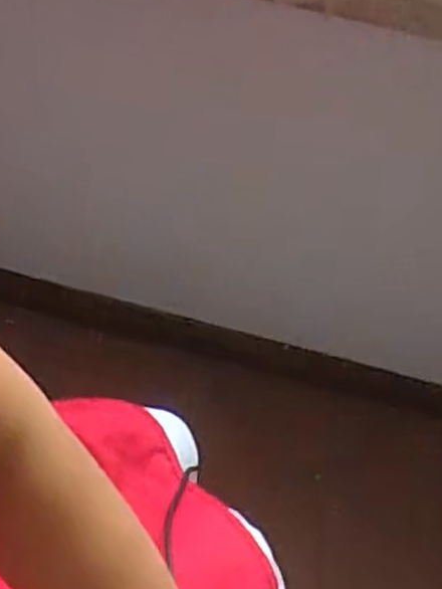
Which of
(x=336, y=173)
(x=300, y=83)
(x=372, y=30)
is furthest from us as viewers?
(x=336, y=173)

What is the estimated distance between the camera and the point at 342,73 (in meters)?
0.824

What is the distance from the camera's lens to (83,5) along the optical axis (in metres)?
0.827

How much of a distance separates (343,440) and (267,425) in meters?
0.126

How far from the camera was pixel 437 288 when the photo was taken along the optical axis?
1135 millimetres

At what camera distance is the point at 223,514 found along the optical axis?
610 mm

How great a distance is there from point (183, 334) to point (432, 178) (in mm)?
505

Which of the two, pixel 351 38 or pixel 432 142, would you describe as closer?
pixel 351 38

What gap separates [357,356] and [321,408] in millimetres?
107

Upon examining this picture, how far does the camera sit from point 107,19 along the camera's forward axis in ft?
2.758

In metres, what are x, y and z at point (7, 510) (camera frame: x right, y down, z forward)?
(-0.100, 0.101, 0.346)

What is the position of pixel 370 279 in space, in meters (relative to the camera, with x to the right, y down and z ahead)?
(0.217, -0.020, 1.159)

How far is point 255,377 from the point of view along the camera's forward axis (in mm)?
1292

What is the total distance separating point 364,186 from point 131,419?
503 mm

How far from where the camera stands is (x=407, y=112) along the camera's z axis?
2.826ft

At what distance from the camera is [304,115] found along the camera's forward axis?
0.908 metres

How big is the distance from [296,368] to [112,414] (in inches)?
25.97

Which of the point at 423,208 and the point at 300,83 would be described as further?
the point at 423,208

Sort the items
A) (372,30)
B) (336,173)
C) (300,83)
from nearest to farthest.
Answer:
(372,30) → (300,83) → (336,173)

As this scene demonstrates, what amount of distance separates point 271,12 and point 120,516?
0.543m

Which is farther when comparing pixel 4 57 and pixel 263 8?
pixel 4 57

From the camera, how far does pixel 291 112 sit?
908 millimetres

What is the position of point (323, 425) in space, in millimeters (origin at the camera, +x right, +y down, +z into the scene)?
(169, 220, 1292)
